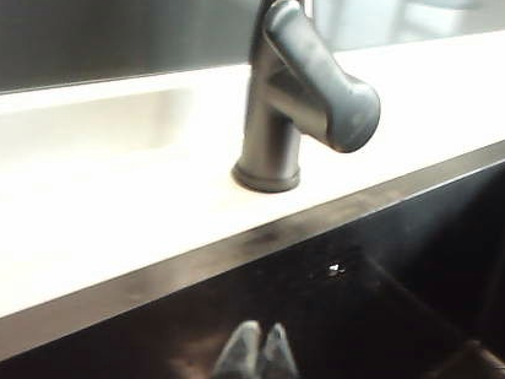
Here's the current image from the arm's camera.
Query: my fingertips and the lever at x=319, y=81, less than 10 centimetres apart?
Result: No.
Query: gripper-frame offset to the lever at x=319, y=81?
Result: Right: 0.9 centimetres, down: 3.7 centimetres, forward: 19.1 centimetres.
